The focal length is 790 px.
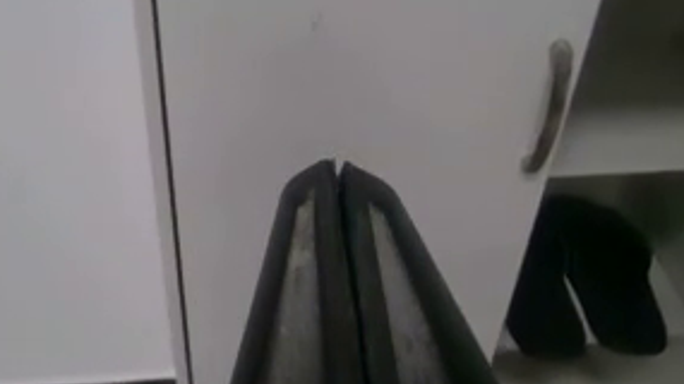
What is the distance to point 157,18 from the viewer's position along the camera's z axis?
1.074ft

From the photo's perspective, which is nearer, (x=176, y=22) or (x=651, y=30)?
(x=176, y=22)

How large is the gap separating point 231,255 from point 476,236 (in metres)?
0.140

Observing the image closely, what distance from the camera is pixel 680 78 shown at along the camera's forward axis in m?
0.626

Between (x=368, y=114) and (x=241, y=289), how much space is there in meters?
0.130

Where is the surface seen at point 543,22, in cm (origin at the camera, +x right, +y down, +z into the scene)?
(9.1, -7.7, 37.3)

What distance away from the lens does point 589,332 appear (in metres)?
0.657

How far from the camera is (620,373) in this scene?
0.796 m

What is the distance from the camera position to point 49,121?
62.8 centimetres

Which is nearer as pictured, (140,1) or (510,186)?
(140,1)

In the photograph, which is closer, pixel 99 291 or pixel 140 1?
pixel 140 1

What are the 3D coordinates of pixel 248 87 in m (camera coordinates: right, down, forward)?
(-0.043, -0.047, 0.359)

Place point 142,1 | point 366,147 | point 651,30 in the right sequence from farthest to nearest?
point 651,30 → point 366,147 → point 142,1

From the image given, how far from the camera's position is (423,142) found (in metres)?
0.404

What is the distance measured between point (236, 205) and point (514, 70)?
15.1cm

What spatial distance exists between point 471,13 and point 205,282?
0.199 m

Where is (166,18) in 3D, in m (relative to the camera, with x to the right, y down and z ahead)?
(-0.074, -0.073, 0.327)

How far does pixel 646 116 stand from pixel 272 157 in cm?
30.4

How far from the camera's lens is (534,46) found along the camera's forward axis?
38.1 centimetres

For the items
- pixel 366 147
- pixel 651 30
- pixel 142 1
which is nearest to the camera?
pixel 142 1

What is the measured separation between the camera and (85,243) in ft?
2.355

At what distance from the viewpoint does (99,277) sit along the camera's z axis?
2.455ft

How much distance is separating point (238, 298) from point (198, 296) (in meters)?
0.023
